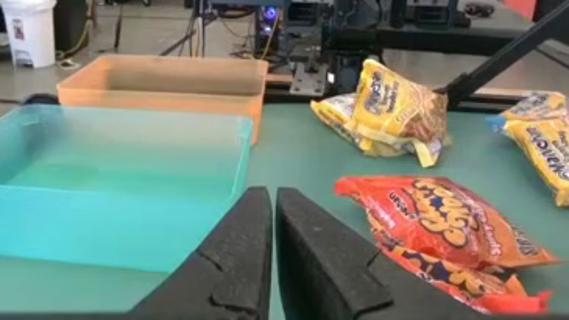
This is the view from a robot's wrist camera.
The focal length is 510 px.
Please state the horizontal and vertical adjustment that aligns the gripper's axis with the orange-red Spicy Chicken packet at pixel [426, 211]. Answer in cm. The in-plane displacement from the gripper axis to the orange-red Spicy Chicken packet at pixel [426, 211] amounts to 13.9 centimetres right and 13.9 centimetres down.
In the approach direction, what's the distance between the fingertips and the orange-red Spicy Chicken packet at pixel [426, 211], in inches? Approximately 9.4 inches.
